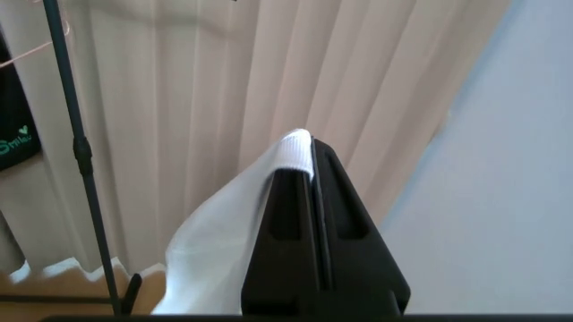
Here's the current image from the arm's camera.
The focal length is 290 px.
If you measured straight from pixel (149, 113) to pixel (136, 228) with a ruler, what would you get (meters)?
Approx. 0.457 m.
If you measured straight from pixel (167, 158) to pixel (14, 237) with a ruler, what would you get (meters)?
Approx. 0.664 m.
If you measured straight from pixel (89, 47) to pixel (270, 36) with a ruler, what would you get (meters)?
Approx. 0.444 m.
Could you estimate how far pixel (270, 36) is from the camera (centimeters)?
Approx. 70.0 cm.
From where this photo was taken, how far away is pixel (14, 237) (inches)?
Approx. 40.7 in.
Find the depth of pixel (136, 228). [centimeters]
Approx. 105.8 cm.
